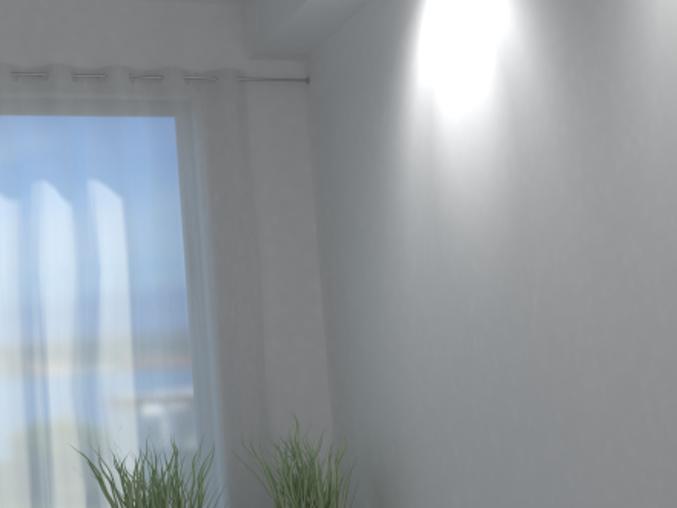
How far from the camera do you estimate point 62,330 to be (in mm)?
6658

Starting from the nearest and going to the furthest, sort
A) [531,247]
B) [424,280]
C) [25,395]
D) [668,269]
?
[668,269] → [531,247] → [424,280] → [25,395]

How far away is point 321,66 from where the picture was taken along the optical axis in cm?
709

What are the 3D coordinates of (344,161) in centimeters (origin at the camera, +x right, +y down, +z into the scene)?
(3, -46, 681)

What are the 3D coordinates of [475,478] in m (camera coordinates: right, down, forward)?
(0.56, 0.91, 5.50)

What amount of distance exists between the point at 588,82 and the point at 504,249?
2.87 feet

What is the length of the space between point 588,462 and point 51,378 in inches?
118

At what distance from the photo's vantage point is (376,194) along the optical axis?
6.42 meters

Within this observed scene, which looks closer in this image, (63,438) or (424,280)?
(424,280)

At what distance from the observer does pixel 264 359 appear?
23.0 ft

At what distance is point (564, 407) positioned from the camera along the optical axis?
479cm

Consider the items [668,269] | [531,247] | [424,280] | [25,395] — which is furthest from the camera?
[25,395]

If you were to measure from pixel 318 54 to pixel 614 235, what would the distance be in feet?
9.98

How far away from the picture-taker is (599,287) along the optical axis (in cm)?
453

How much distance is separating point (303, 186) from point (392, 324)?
127 centimetres

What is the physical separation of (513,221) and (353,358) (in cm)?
188

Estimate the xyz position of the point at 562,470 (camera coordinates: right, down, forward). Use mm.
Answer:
(800, 773, 4811)

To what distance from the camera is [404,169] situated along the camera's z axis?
6.09 meters

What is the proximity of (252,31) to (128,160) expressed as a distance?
0.97 m

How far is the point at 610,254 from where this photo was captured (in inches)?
176

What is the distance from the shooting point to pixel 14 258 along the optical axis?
6.62 m

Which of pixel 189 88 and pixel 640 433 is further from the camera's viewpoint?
pixel 189 88

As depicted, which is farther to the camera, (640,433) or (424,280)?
(424,280)
